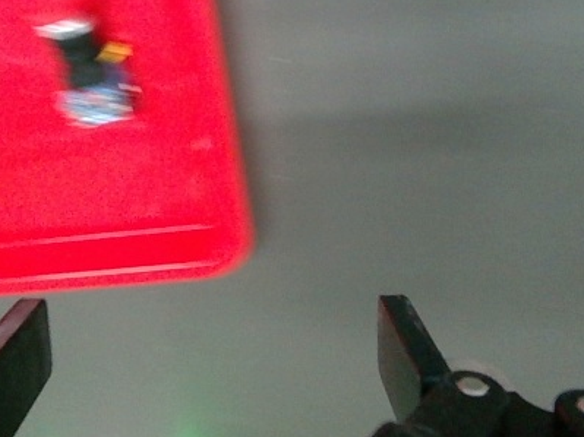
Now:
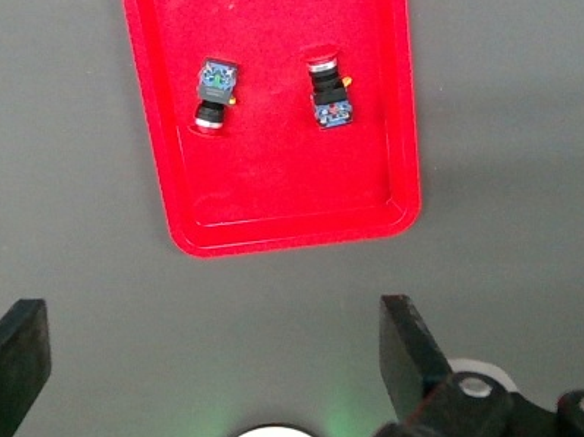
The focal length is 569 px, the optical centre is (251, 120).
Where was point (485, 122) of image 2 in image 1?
[350, 110]
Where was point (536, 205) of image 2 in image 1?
[430, 228]
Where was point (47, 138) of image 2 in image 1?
out of view
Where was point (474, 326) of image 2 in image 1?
[344, 374]
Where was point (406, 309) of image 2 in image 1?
on the gripper
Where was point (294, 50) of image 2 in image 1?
out of view
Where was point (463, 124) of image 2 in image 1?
[315, 114]
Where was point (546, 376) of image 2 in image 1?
hidden
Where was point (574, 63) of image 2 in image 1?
[495, 20]
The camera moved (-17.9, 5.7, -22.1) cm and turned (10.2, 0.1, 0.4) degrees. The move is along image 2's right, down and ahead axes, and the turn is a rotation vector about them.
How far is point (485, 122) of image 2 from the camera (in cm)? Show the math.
Same point in image 1: (350, 110)
Lens distortion: small
Corrected for the turn = (350, 110) rotated by (-10.2, -0.1, -0.4) degrees = (351, 211)
Disparity in x = 351 - 485 = -134 px
Pixels from centre = 351 - 251 = 100 px
Depth = (focal length · move right - pixels from centre · move ahead) / disparity = (569 · (-17.9) - 100 · (-22.1)) / (-134) = (-10185.1 - (-2210)) / (-134) = -7975.1 / (-134) = 59.5 cm
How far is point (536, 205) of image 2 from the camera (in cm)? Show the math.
Same point in image 1: (430, 228)
Lens distortion: small
Corrected for the turn = (430, 228) rotated by (-10.2, -0.1, -0.4) degrees = (439, 336)
Disparity in y = 336 - 205 = 131 px
Pixels from centre = 336 - 120 = 216 px
Depth = (focal length · move down - pixels from centre · move ahead) / disparity = (569 · 5.7 - 216 · (-22.1)) / 131 = (3243.3 - (-4773.6)) / 131 = 8016.9 / 131 = 61.2 cm
